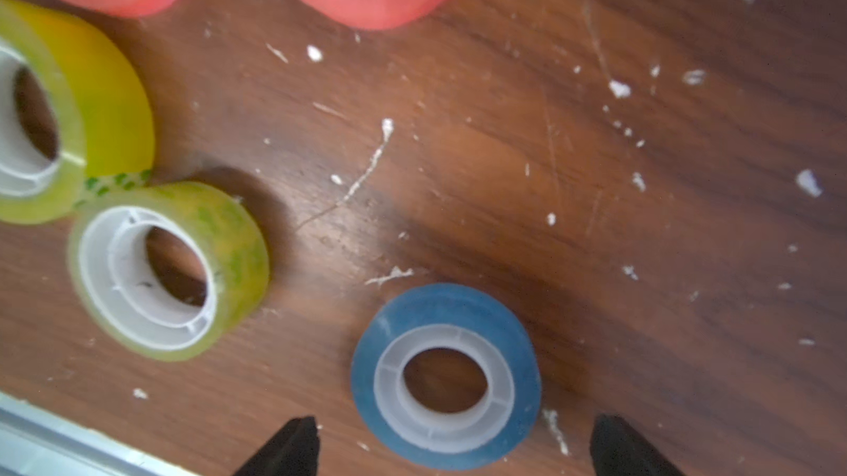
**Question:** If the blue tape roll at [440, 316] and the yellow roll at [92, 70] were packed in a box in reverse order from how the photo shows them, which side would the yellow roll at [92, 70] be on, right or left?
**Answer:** right

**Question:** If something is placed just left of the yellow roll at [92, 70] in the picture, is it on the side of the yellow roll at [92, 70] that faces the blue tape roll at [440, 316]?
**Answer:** no

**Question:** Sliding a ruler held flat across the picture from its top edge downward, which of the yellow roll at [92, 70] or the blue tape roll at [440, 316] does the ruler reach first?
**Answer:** the yellow roll

